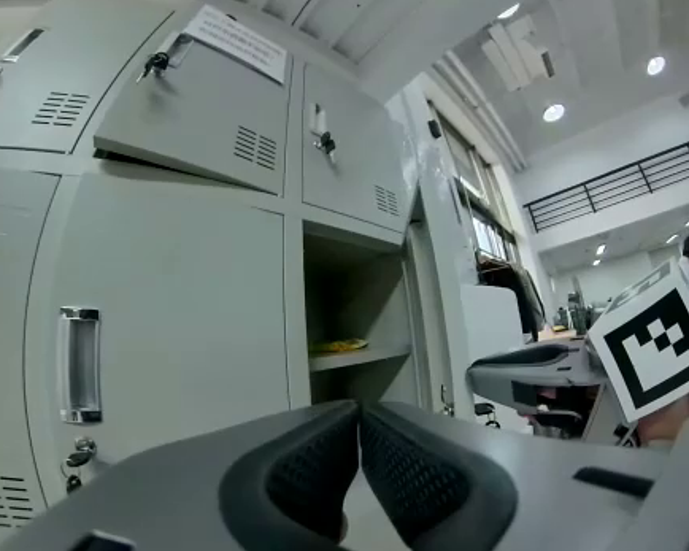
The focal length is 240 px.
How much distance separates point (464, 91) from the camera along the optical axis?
11.500 ft

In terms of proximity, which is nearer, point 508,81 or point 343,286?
point 343,286

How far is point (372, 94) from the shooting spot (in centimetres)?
140.9

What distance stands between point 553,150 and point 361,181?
758.0 cm

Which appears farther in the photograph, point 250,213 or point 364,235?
point 364,235

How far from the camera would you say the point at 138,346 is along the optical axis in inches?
7.65

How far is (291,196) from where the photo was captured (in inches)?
14.26

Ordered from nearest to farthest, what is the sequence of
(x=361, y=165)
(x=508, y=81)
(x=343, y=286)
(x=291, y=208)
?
1. (x=291, y=208)
2. (x=361, y=165)
3. (x=343, y=286)
4. (x=508, y=81)

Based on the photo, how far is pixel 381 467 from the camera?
83 mm

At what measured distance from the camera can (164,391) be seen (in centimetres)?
19.7

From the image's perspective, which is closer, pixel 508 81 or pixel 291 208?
pixel 291 208

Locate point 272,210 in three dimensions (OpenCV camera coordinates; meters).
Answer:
(-0.104, -0.094, 0.335)

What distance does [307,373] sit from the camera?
30.2 cm

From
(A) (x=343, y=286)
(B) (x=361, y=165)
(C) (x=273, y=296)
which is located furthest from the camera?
(A) (x=343, y=286)

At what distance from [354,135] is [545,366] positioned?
21.76 inches

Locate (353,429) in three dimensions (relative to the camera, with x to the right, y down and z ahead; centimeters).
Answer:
(0.3, 7.0, 9.7)

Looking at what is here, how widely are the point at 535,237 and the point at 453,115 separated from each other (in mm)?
3709

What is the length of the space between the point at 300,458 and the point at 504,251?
469.7 cm

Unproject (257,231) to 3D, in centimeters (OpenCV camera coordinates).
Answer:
(-11.6, -6.0, 31.3)

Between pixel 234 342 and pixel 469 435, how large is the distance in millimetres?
256

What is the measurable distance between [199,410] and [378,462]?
0.22 meters

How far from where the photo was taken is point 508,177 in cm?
524.6

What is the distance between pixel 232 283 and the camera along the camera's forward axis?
10.81 inches
